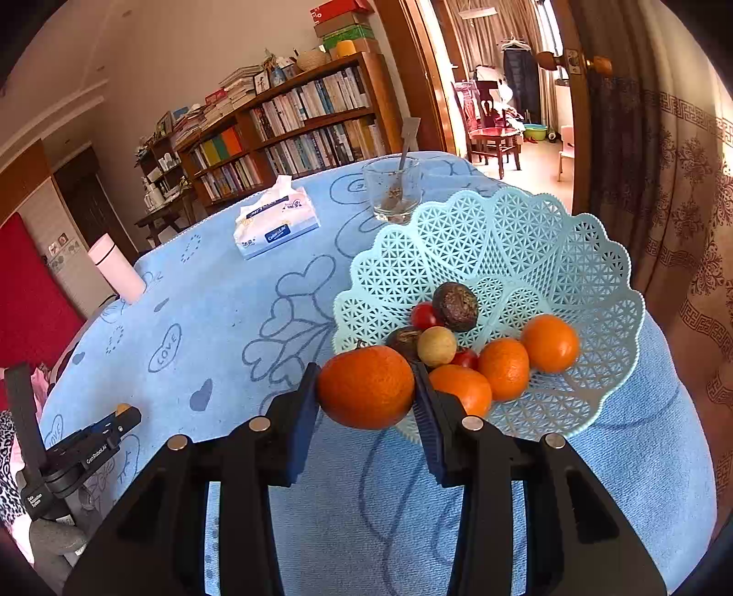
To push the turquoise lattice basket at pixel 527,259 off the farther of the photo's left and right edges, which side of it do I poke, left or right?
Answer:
right
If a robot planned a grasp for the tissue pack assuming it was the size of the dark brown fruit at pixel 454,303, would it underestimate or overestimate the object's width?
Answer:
underestimate
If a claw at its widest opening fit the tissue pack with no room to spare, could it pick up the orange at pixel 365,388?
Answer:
yes
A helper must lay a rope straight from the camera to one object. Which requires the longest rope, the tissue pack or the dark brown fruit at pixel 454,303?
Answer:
the tissue pack
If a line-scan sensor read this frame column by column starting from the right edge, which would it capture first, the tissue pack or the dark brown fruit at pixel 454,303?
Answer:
the dark brown fruit
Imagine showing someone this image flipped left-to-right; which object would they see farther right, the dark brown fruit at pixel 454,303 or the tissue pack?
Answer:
the tissue pack
